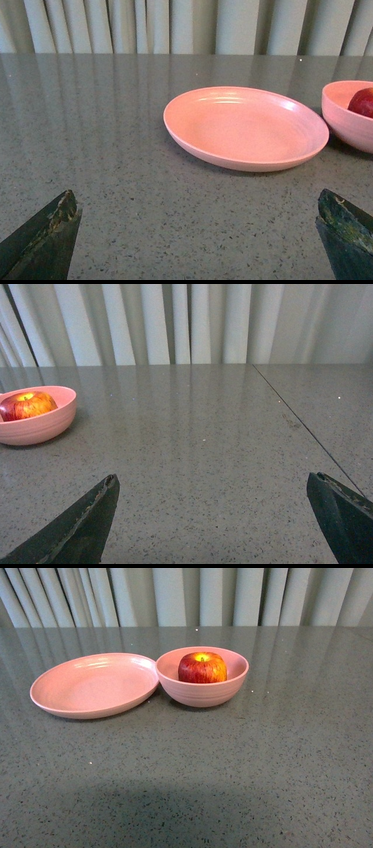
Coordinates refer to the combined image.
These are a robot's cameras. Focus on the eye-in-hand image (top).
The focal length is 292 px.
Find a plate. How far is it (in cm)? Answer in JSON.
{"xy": [246, 129], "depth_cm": 37.4}
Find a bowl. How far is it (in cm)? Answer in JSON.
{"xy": [363, 136], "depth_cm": 30.4}
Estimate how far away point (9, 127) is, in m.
0.389
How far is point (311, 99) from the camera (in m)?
0.476
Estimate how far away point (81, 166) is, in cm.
31.3
